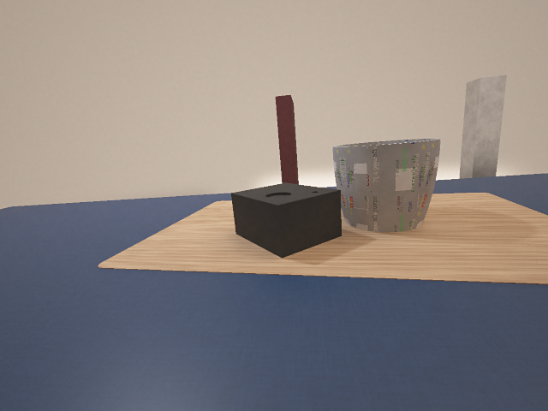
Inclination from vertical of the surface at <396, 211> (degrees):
12
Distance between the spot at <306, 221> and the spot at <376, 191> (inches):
4
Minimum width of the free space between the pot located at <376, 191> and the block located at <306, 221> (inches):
1
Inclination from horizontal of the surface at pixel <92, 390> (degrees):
0
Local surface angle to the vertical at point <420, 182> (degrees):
7
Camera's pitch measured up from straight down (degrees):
77
